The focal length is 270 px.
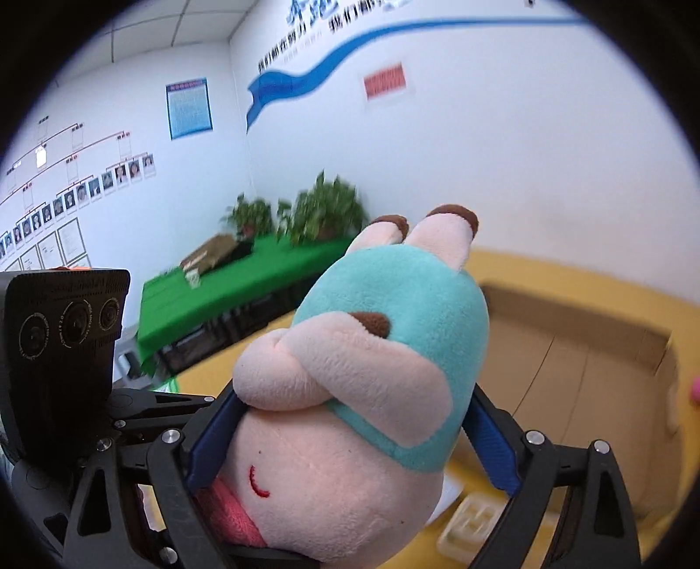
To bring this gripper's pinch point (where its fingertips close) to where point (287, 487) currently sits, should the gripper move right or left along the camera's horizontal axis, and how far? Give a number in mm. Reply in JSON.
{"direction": "left", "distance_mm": 20}

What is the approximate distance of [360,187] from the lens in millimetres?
1272

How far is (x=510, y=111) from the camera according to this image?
1.980ft

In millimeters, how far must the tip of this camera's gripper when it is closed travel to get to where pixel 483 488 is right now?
250

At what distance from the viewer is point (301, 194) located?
1.30 meters

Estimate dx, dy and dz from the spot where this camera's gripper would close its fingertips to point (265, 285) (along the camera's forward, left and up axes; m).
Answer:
(0.945, 0.360, 0.109)

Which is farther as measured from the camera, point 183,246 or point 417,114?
point 183,246

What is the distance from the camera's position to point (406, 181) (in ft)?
3.49

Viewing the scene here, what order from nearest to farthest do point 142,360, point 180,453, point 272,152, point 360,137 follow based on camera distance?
point 180,453 < point 142,360 < point 360,137 < point 272,152

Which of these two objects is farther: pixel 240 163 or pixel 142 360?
pixel 240 163

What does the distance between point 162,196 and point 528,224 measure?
2.38 m

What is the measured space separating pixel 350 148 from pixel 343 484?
140.5 centimetres

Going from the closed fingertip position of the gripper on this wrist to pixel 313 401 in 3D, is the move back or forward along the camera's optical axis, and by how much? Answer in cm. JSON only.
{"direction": "back", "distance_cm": 5.0}

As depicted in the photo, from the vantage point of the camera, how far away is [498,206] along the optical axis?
814 mm

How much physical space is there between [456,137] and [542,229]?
0.46 metres

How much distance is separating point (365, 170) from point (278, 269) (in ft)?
2.08

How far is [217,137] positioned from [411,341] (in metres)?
2.51

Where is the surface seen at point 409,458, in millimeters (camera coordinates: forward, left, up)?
(72, -18, -48)

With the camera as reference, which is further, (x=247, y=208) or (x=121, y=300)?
(x=247, y=208)

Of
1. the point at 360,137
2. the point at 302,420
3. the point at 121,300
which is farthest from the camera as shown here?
the point at 360,137

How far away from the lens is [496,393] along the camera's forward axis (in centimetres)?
34.3

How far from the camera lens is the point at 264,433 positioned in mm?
77

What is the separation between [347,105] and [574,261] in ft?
3.97

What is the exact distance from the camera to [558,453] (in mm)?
56

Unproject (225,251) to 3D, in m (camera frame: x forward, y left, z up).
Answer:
(1.387, 0.719, 0.293)

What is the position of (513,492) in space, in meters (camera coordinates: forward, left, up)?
(0.053, -0.047, -0.055)

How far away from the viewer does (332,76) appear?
3.377 ft
